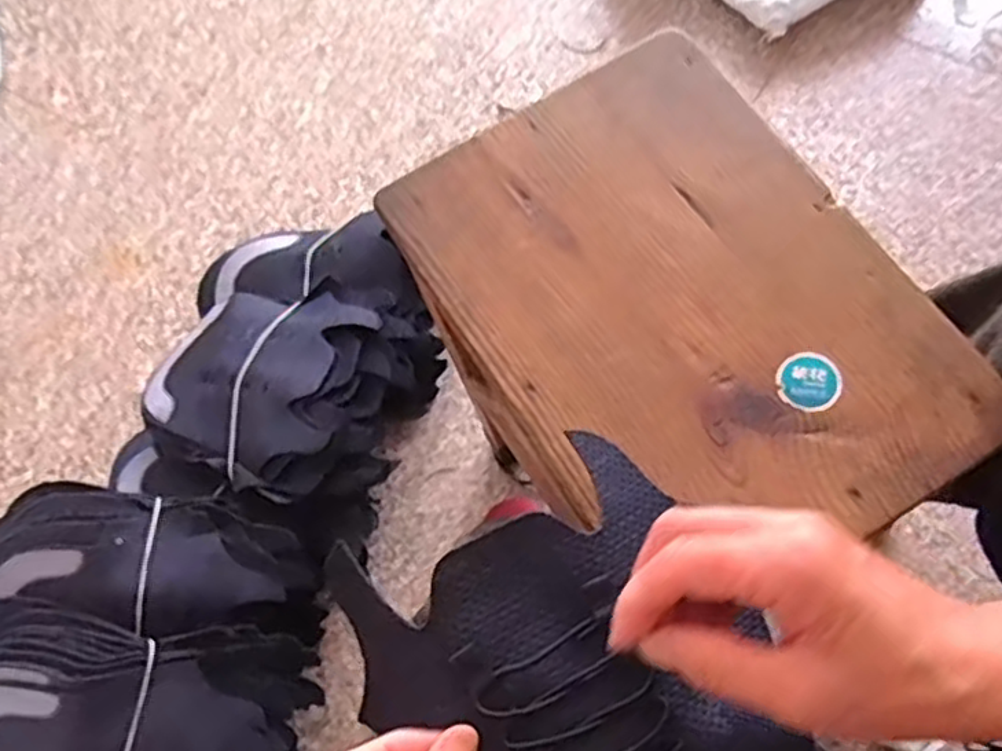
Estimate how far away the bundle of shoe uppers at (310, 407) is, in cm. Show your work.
Opposite edges: (143, 392), (437, 390)
Actual span ≈ 29.7 cm
Span in pixels = √((437 − 143)² + (392 − 390)²) = 294 px
Focal length ≈ 810 px
Depth = focal length × actual span / span in pixels = 810 × 29.7 / 294 = 81.8 cm
